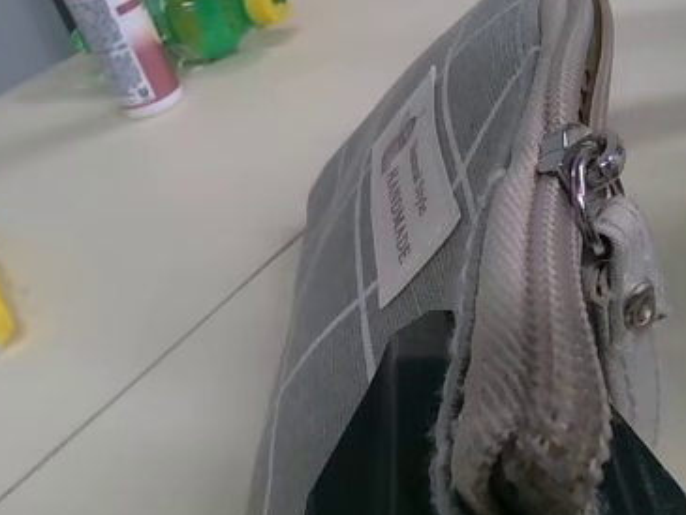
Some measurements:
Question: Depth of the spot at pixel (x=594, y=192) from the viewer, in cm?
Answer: 8.4 cm.

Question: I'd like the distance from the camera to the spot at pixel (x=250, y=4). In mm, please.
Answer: 448 mm.

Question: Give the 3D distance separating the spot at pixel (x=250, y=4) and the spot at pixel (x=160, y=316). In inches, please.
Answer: 9.8 in.

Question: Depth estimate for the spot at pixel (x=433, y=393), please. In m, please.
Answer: 0.071 m.

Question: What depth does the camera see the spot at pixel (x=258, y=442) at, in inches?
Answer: 8.0 in.

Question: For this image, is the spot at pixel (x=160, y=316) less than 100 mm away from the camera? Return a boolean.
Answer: False

